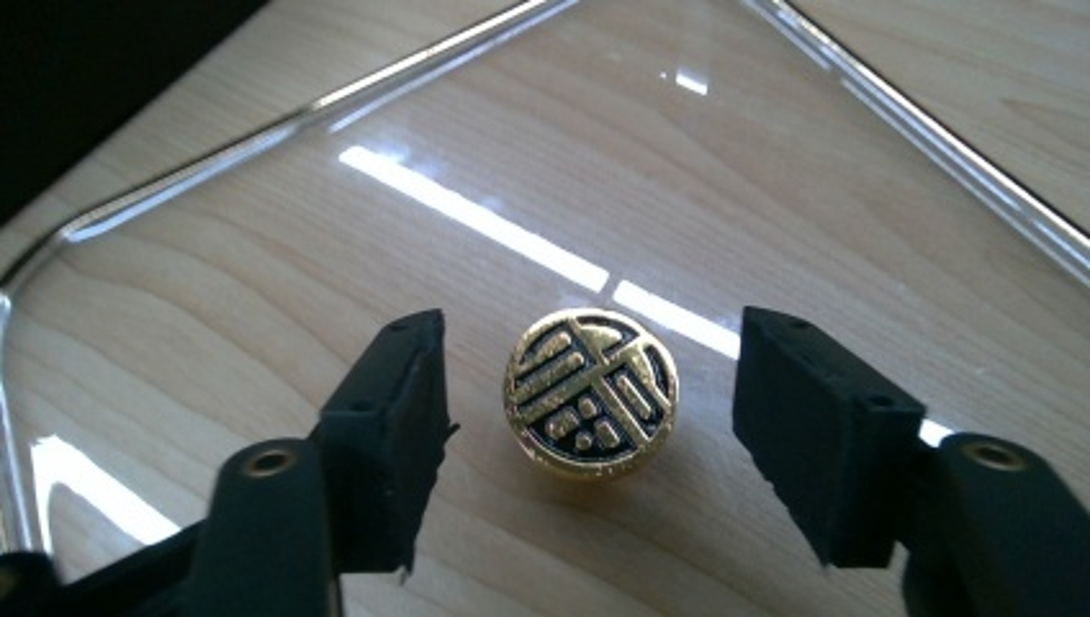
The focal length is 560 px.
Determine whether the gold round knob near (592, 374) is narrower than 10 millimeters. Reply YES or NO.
NO.

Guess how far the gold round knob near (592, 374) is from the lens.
Somewhere near 90 millimeters.

